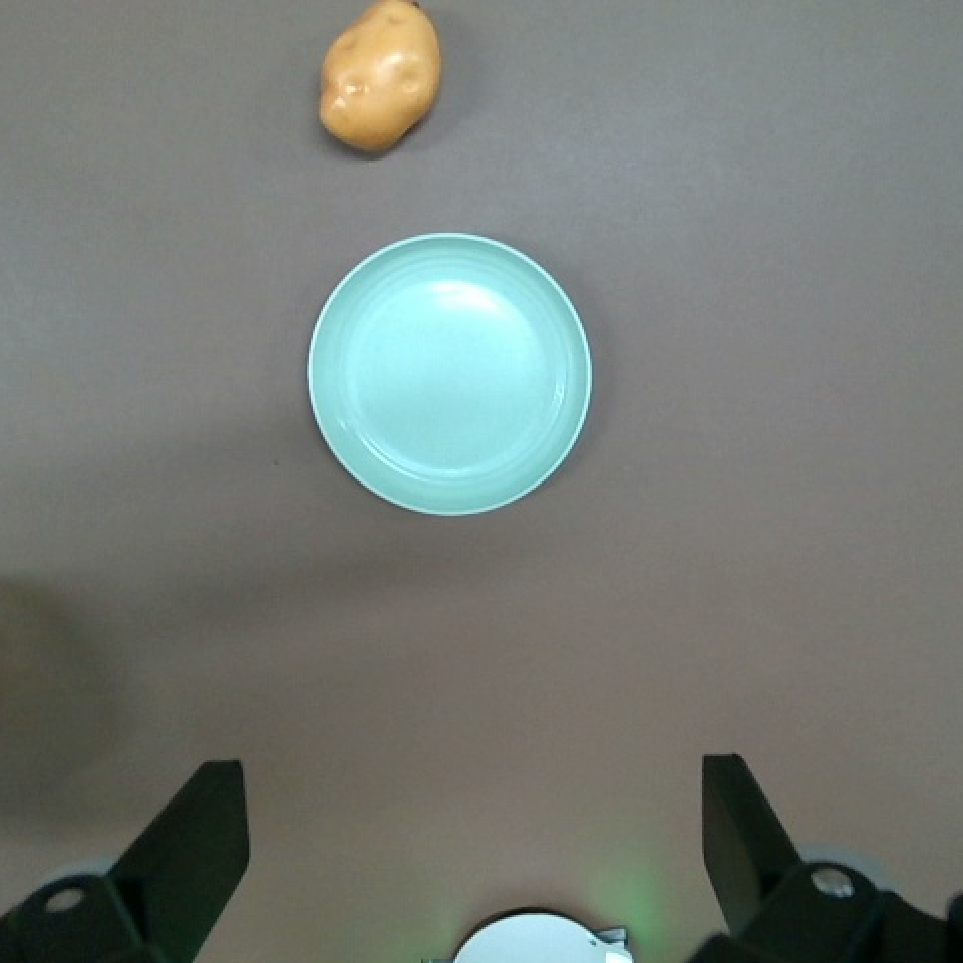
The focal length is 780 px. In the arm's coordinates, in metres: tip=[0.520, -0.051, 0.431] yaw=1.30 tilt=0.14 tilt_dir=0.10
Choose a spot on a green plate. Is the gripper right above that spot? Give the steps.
Green plate: pixel (448, 360)
Where the gripper would land: (489, 407)
Gap right in the image ≈ -0.029 m
Gap up in the image ≈ 0.036 m
Image right, in the arm's axes = (cos(yaw), sin(yaw)) = (cos(1.30), sin(1.30)) = (0.267, 0.964)
Image up, in the arm's axes = (-sin(yaw), cos(yaw)) = (-0.964, 0.267)
Move = gap right · image right + gap up · image up = -0.029 · (0.267, 0.964) + 0.036 · (-0.964, 0.267) = (-0.042, -0.018) m
New position = tip + move = (0.520, -0.051) + (-0.042, -0.018) = (0.478, -0.069) m
Distance to move = √((-0.042)² + (-0.018)²) = 0.046 m
Lined up (within 0.02 m)? 0.046 ≥ 0.02, so no
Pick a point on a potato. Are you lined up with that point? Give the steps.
Potato: pixel (382, 71)
Where the gripper would land: (489, 407)
Gap right in the image ≈ -0.059 m
Gap up in the image ≈ 0.216 m
Image right, in the arm's axes = (cos(yaw), sin(yaw)) = (cos(1.30), sin(1.30)) = (0.267, 0.964)
Image up, in the arm's axes = (-sin(yaw), cos(yaw)) = (-0.964, 0.267)
Move = gap right · image right + gap up · image up = -0.059 · (0.267, 0.964) + 0.216 · (-0.964, 0.267) = (-0.224, 0.001) m
New position = tip + move = (0.520, -0.051) + (-0.224, 0.001) = (0.296, -0.050) m
Distance to move = √((-0.224)² + 0.001²) = 0.224 m
Lined up (within 0.02 m)? 0.224 ≥ 0.02, so no
